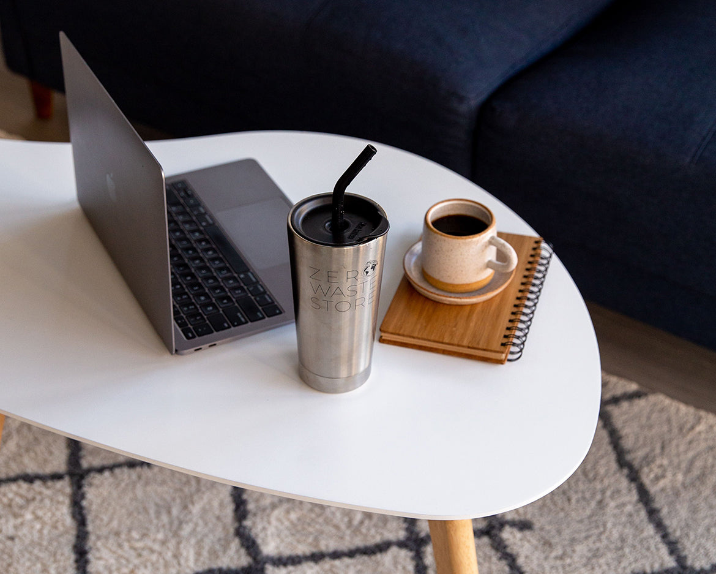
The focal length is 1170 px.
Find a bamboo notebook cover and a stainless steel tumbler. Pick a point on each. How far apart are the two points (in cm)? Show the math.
Bamboo notebook cover: at (473, 320), depth ≈ 109.1 cm
Stainless steel tumbler: at (336, 290), depth ≈ 93.2 cm
Offset in the image plane ≈ 12.8 cm
Depth offset = 109.1 - 93.2 = 15.9 cm
Distance = √(offset in the image plane² + depth offset²) = √(12.8² + 15.9²) = 20.4 cm
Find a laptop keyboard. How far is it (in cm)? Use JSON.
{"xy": [208, 271], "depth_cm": 112.5}
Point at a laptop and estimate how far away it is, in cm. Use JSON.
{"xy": [180, 226], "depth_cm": 117.9}
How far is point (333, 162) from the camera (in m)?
1.298
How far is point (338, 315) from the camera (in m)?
0.953
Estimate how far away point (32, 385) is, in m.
1.027
